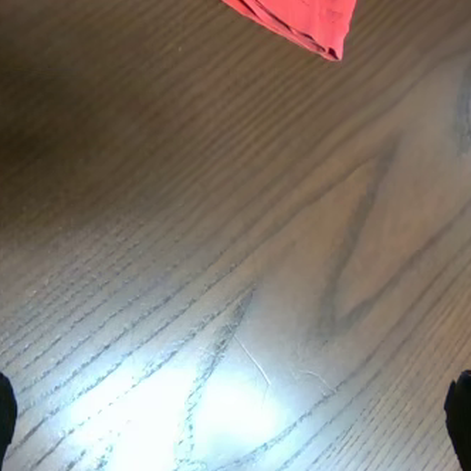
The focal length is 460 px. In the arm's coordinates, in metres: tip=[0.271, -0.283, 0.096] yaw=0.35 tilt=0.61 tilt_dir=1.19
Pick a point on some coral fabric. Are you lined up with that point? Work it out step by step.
Coral fabric: pixel (301, 6)
Going straight down, the gripper lands at: (122, 311)
Offset right in the image ~ 0.079 m
Offset up in the image ~ 0.137 m
Image right, in the arm's axes = (cos(yaw), sin(yaw)) = (cos(0.35), sin(0.35)) = (0.939, 0.343)
Image up, in the arm's axes = (-sin(yaw), cos(yaw)) = (-0.343, 0.939)
Move = offset right * image right + offset up * image up = 0.079 * (0.939, 0.343) + 0.137 * (-0.343, 0.939) = (0.027, 0.156) m
New position = tip + move = (0.271, -0.283) + (0.027, 0.156) = (0.298, -0.127) m
Length of the move = sqrt(0.027**2 + 0.156**2) = 0.158 m
Lined up (within 0.02 m)? 0.158 >= 0.02, so no
